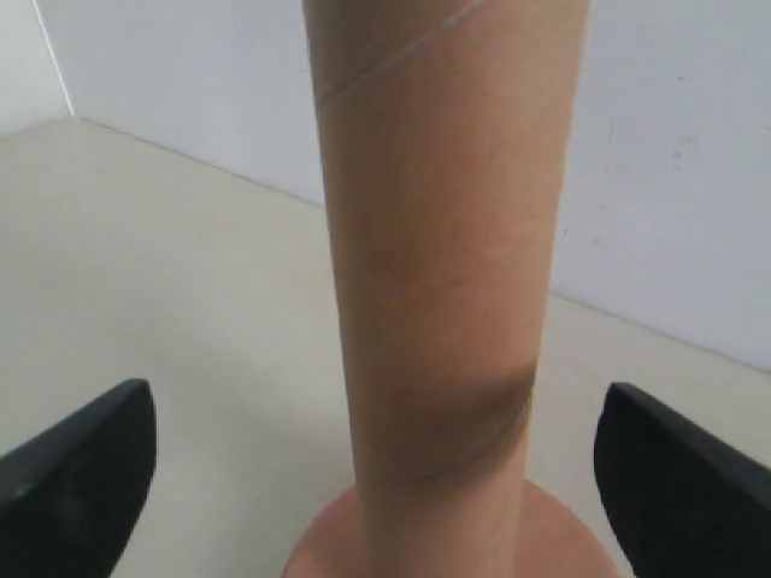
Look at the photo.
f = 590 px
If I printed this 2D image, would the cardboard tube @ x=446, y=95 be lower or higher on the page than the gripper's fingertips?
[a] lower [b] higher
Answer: [b]
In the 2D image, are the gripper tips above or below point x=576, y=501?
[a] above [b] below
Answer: [a]
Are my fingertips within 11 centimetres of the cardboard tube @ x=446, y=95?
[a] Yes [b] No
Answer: [a]
